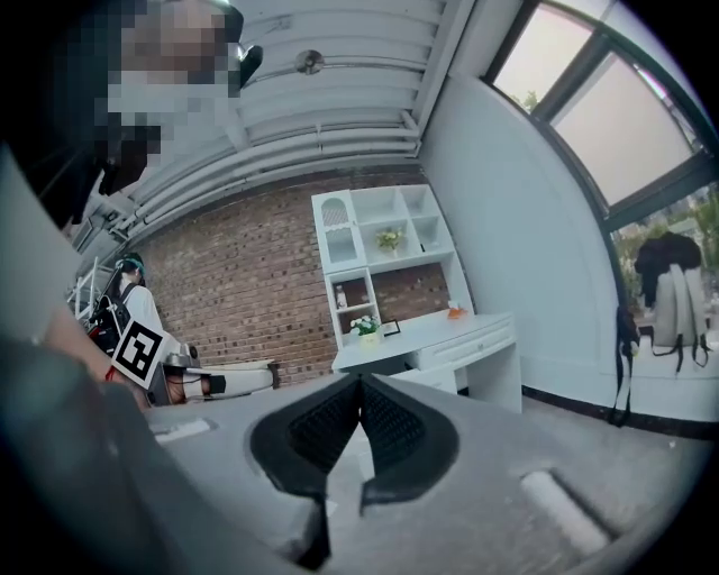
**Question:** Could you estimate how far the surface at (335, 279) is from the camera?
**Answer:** It's roughly 1.22 m from the lens.

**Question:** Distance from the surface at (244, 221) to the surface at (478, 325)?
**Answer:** Just about 2.13 m.

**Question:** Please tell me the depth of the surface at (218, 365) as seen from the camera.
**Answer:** Approximately 1.20 m.

